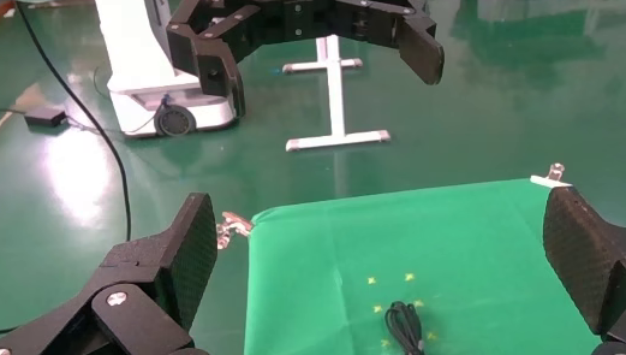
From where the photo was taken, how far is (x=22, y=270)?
4.546ft

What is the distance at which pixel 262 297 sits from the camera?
0.926 m

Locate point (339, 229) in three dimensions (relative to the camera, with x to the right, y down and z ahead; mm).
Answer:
(56, 106, 1071)

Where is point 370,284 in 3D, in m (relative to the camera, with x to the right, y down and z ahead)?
(0.104, 0.191, 0.931)

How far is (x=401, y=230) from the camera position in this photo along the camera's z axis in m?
1.051

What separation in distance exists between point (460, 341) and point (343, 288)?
22.3 cm

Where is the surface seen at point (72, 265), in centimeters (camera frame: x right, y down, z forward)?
(-61.7, 22.7, 138.8)

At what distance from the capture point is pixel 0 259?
1.432 m

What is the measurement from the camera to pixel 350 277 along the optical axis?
0.951 metres

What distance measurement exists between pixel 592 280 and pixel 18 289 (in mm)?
1463

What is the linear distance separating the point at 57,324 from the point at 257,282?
0.877 metres

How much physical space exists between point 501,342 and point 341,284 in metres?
0.287

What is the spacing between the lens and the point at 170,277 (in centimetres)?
11.4

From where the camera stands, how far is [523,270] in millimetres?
931

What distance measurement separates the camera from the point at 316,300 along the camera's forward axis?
2.979 feet

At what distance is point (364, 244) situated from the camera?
3.351 ft
